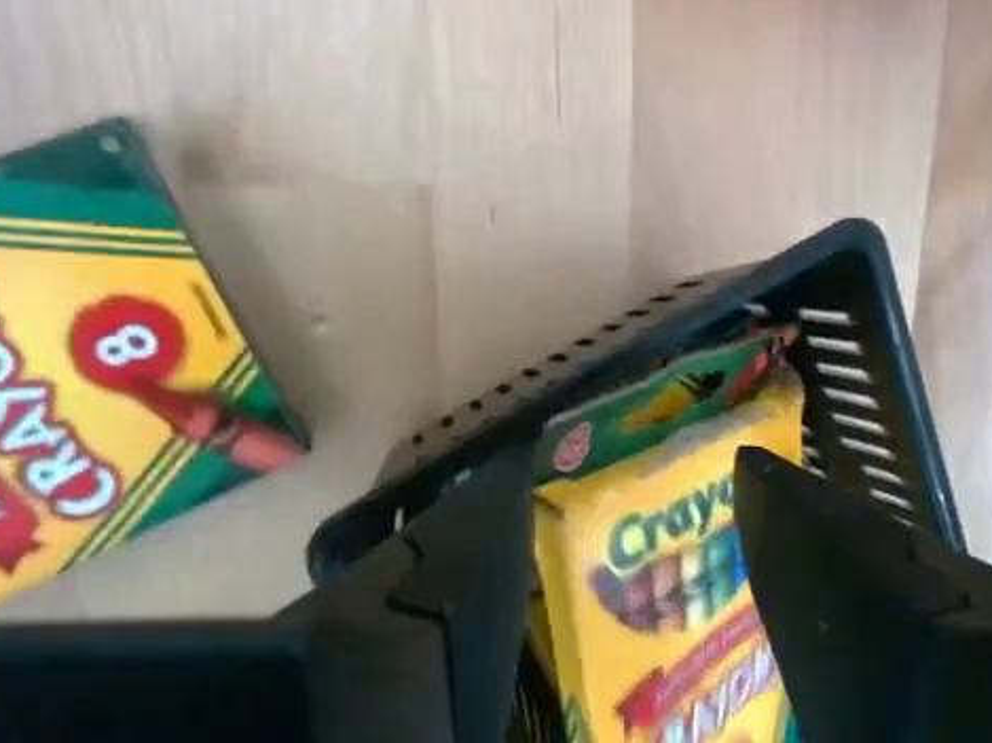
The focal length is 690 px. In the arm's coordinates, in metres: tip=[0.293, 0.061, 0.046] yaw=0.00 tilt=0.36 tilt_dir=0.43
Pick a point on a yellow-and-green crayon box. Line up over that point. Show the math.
Yellow-and-green crayon box: pixel (688, 553)
Where the gripper would land: (608, 442)
Offset right in the picture ≈ 0.016 m
Offset up in the picture ≈ -0.024 m
Picture right, in the arm's axes = (cos(yaw), sin(yaw)) = (cos(0.00), sin(0.00)) = (1.000, 0.000)
Picture up, in the arm's axes = (-sin(yaw), cos(yaw)) = (0.000, 1.000)
Move = offset right × picture right + offset up × picture up = 0.016 × (1.000, 0.000) + (-0.024) × (0.000, 1.000) = (0.016, -0.024) m
Target = tip + move = (0.293, 0.061) + (0.016, -0.024) = (0.309, 0.037) m
Distance to move = √(0.016² + (-0.024)²) = 0.029 m
Already lined up (within 0.02 m)? 0.029 ≥ 0.02, so no
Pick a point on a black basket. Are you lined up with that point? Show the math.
Black basket: pixel (834, 299)
Where the gripper would land: (608, 442)
Offset right in the picture ≈ 0.048 m
Offset up in the picture ≈ 0.024 m
Picture right, in the arm's axes = (cos(yaw), sin(yaw)) = (cos(0.00), sin(0.00)) = (1.000, 0.000)
Picture up, in the arm's axes = (-sin(yaw), cos(yaw)) = (0.000, 1.000)
Move = offset right × picture right + offset up × picture up = 0.048 × (1.000, 0.000) + 0.024 × (0.000, 1.000) = (0.048, 0.024) m
Target = tip + move = (0.293, 0.061) + (0.048, 0.024) = (0.341, 0.085) m
Distance to move = √(0.048² + 0.024²) = 0.054 m
Lined up (within 0.02 m)? 0.054 ≥ 0.02, so no
